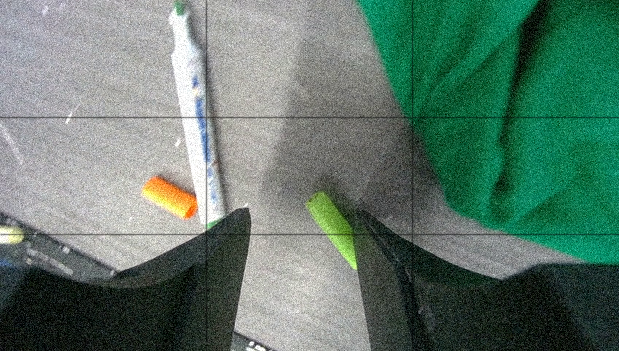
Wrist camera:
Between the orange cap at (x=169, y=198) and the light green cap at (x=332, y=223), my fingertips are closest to the light green cap.
